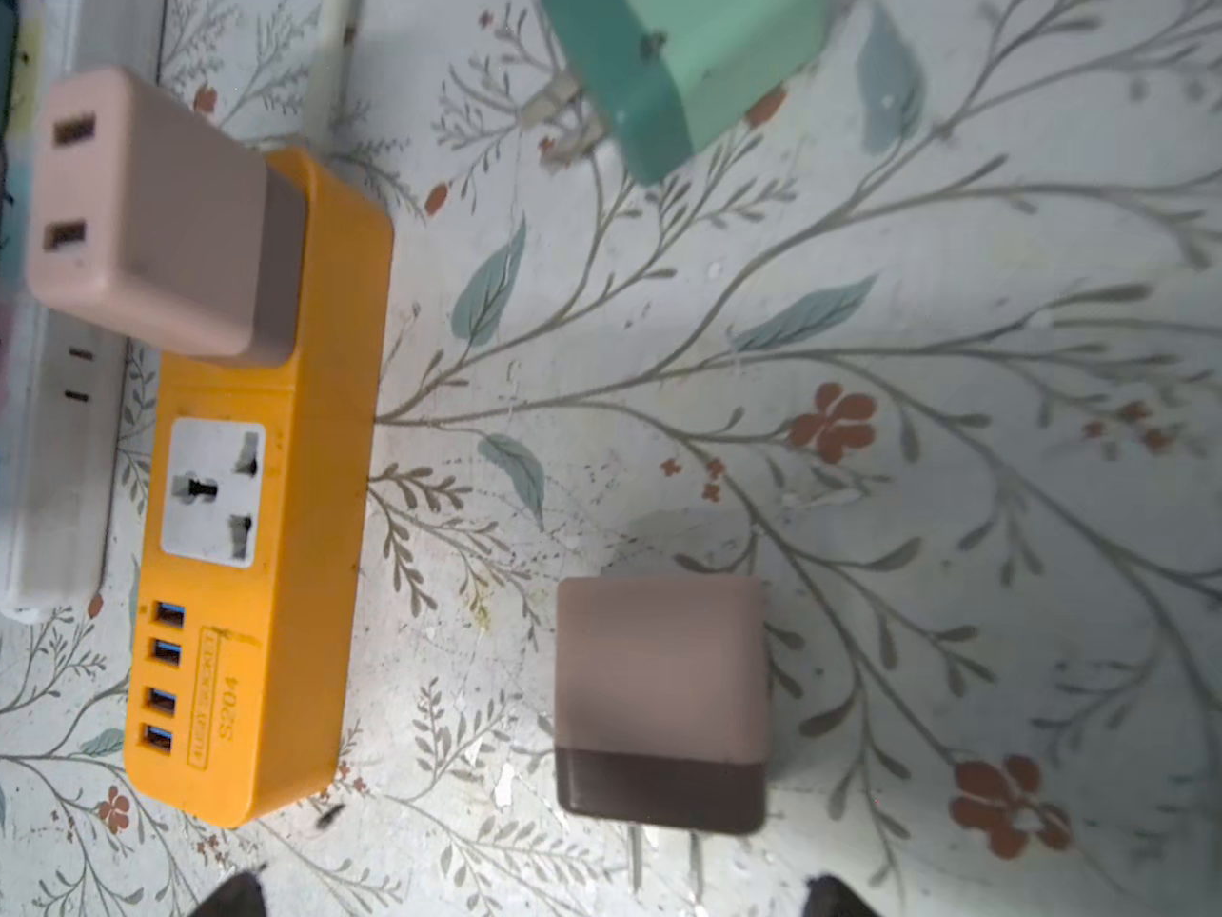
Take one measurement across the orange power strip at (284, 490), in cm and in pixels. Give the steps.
Physical size ≈ 5.6 cm
Endpoints: (151, 476), (365, 499)
Size in pixels = sqrt((365 - 151)^2 + (499 - 476)^2) = 215 px
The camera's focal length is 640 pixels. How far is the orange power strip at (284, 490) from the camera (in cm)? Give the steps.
Depth = focal length * physical size / size in pixels = 640 * 5.6 / 215 = 16.7 cm
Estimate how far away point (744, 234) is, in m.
0.144
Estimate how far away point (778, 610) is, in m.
0.139
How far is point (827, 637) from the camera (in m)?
0.135
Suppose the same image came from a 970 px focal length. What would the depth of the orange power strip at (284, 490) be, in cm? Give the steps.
Depth = focal length * physical size / size in pixels = 970 * 5.6 / 215 = 25.3 cm
